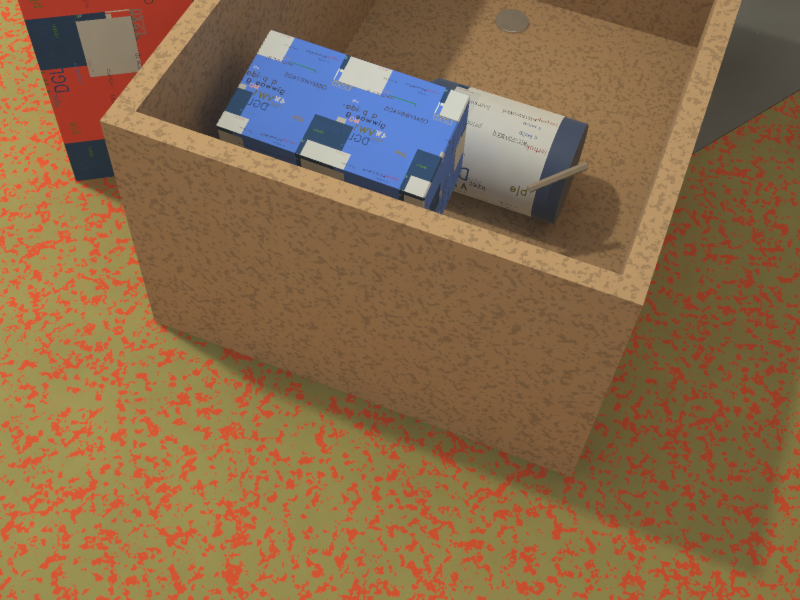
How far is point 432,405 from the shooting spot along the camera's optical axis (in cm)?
57.9

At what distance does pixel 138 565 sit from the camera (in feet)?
1.79

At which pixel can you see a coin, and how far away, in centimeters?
[511,21], 78.4 centimeters

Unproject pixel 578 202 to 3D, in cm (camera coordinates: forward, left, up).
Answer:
(69.0, -11.7, 6.4)

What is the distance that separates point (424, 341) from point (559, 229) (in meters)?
0.18

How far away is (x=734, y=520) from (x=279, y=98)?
33.4cm

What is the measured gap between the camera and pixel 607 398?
61.4 centimetres

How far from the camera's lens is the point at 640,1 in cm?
76.7

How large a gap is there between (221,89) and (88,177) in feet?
0.51

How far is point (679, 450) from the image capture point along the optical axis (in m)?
0.60

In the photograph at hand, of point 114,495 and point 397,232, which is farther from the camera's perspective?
point 114,495

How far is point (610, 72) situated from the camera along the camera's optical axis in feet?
2.50

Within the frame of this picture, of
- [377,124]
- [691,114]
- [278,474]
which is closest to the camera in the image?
[691,114]

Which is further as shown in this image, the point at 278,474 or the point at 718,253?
the point at 718,253

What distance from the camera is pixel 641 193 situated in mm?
697

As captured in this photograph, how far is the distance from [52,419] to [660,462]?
34.2 cm

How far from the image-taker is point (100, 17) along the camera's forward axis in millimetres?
585

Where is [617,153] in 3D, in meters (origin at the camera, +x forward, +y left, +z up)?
(0.716, -0.148, 0.100)
